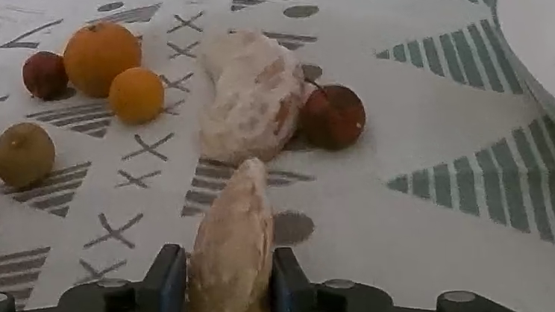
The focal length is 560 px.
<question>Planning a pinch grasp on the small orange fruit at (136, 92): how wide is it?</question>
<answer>It measures about 2.5 cm.</answer>
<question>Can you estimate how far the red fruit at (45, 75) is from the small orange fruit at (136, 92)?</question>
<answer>About 6.3 cm, straight-line.</answer>
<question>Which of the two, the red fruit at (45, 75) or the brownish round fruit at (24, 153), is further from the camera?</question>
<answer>The red fruit is the farther one.</answer>
